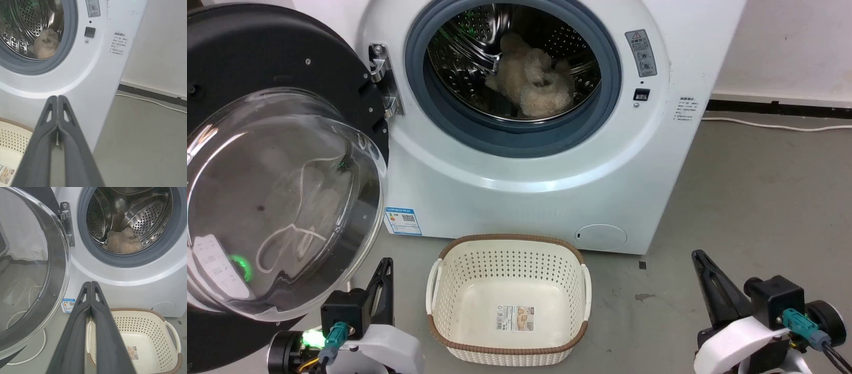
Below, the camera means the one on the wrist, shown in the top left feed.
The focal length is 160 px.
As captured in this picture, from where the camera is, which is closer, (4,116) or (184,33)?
(4,116)

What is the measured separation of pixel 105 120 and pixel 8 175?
386 mm

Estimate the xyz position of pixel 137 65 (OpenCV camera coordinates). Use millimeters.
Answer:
(231, -156, 966)

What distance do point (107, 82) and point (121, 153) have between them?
0.41 metres

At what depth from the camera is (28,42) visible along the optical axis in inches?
30.36

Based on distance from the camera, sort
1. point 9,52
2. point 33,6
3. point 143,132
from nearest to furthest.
point 9,52 → point 33,6 → point 143,132

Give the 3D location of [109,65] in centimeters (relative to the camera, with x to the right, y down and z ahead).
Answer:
(3.6, -6.5, 40.1)

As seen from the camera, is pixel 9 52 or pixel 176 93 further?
pixel 176 93

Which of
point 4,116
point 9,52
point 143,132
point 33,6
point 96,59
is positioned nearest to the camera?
point 96,59

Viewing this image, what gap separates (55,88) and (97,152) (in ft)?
1.17

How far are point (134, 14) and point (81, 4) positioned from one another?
111 millimetres

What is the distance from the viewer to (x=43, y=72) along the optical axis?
0.47 meters

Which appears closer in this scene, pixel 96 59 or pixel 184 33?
pixel 96 59

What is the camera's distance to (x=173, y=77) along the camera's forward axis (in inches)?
38.16

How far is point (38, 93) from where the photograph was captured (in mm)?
512

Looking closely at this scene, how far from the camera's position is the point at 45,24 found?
757mm

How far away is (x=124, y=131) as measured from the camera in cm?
82.2

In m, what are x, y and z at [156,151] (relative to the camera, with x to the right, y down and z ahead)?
(0.259, 0.247, 0.769)

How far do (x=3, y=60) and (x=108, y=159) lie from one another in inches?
21.55

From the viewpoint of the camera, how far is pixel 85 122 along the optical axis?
20.77 inches

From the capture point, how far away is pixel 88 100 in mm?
472

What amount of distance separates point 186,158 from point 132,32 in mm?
652

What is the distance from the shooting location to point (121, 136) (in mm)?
793
